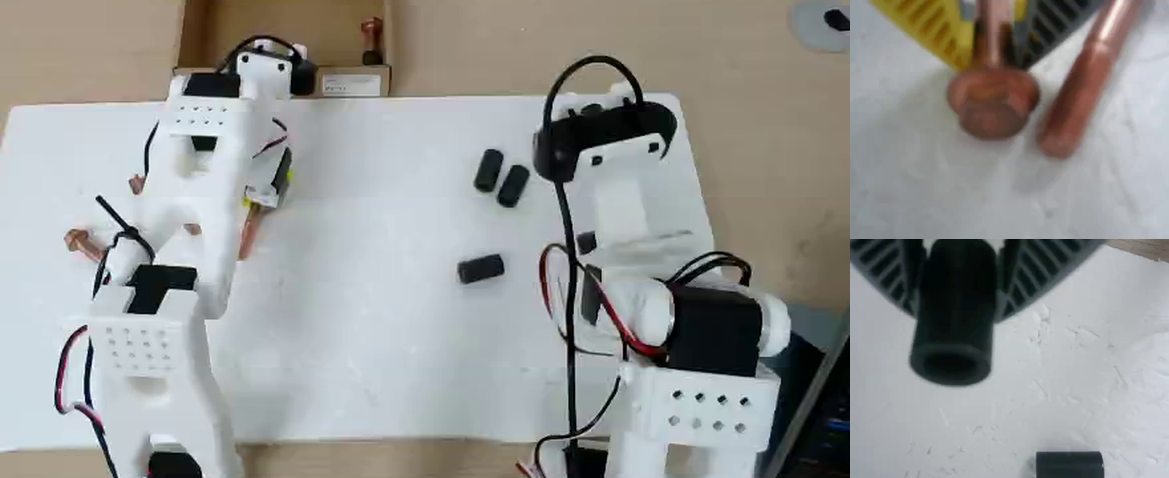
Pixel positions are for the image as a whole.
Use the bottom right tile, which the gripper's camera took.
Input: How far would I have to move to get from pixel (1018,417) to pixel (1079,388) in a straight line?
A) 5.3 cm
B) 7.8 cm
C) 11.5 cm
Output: B
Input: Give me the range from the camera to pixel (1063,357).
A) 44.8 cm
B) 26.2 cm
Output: B
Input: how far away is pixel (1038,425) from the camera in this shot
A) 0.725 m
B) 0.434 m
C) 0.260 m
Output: C
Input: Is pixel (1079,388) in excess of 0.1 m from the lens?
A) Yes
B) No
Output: A
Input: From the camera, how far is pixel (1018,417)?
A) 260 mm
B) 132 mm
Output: A
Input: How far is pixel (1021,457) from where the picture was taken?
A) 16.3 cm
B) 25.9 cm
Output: B
